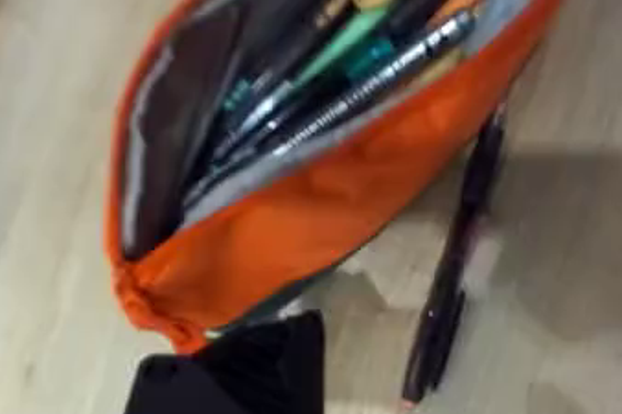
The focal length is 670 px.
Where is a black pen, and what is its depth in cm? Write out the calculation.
Pixel: (448, 297)
Opposite edges: (415, 405), (503, 105)
Apparent size = sqrt((503 - 415)^2 + (405 - 105)^2) = 313 px
Real size ≈ 13.9 cm
Depth = focal length * real size / apparent size = 670 * 13.9 / 313 = 29.8 cm
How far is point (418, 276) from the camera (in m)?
0.309
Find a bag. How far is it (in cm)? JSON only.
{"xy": [203, 271], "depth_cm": 25.0}
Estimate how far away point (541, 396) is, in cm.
29.8
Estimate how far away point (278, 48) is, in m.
0.287
